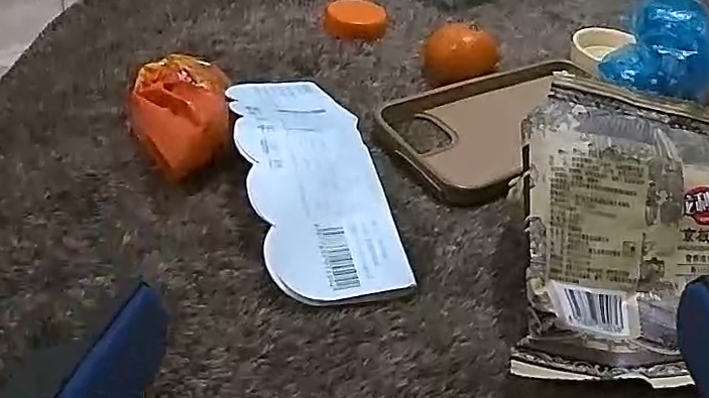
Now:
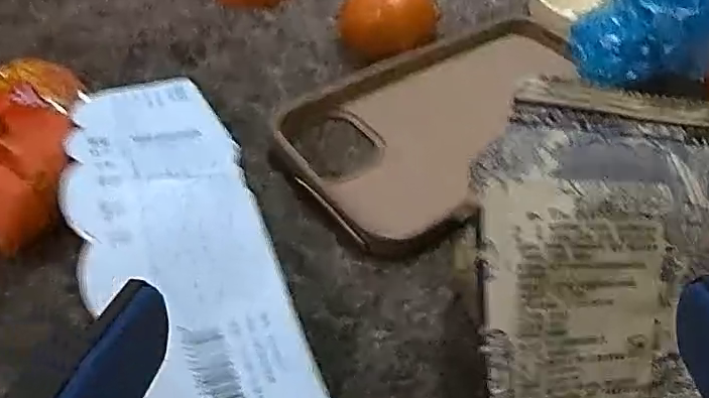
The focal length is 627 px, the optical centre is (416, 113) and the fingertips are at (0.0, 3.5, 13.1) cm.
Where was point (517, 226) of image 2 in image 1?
[551, 156]
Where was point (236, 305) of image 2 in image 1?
[355, 215]
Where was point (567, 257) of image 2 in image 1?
[582, 179]
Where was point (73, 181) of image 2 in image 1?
[238, 127]
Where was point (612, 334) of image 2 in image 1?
[613, 238]
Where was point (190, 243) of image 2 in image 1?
[322, 174]
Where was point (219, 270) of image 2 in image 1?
[342, 193]
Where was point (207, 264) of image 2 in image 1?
[334, 189]
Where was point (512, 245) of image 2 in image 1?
[547, 167]
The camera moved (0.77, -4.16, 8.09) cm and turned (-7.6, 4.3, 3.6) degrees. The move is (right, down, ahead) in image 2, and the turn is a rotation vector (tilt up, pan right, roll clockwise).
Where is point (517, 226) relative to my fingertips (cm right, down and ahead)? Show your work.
Match in image 1: (551, 156)
Lens distortion: small
Corrected for the turn = (551, 156) rotated by (7.6, -4.3, -3.6) degrees = (502, 66)
Shift in y = 66 - 226 = -160 px
Pixels from centre = 66 - 113 = -47 px
Depth = (focal length * move down - pixels from centre * move ahead) / shift = (627 * (-4.16) - (-47) * 8.09) / (-160) = (-2608.32 - (-380.23)) / (-160) = -2228.09 / (-160) = 13.9 cm
Right of the camera = (x - centre x) * depth / focal length = (517 - 416) * 13.9 / 627 = 2.2 cm
Down from the camera = (y - centre y) * depth / focal length = (226 - 113) * 13.9 / 627 = 2.5 cm
Offset = (right, down, depth) - fingertips = (2.2, 2.5, 13.9) - (0.0, 3.5, 13.1) = (2.2, -1.0, 0.8) cm
Between the fingers? maybe
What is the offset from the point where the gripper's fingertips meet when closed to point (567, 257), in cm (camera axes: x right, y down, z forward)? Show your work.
Match in image 1: (582, 179)
Lens distortion: small
Corrected for the turn = (582, 179) rotated by (7.6, -4.3, -3.6) degrees = (533, 86)
Shift in y = 86 - 257 = -171 px
Pixels from centre = 86 - 113 = -27 px
Depth = (focal length * move down - pixels from centre * move ahead) / shift = (627 * (-4.16) - (-27) * 8.09) / (-171) = (-2608.32 - (-218.43)) / (-171) = -2389.89 / (-171) = 14.0 cm
Right of the camera: about 3.5 cm
Down from the camera: about 3.3 cm
Offset = (right, down, depth) - fingertips = (3.5, 3.3, 14.0) - (0.0, 3.5, 13.1) = (3.5, -0.2, 0.9) cm
Between the fingers? maybe
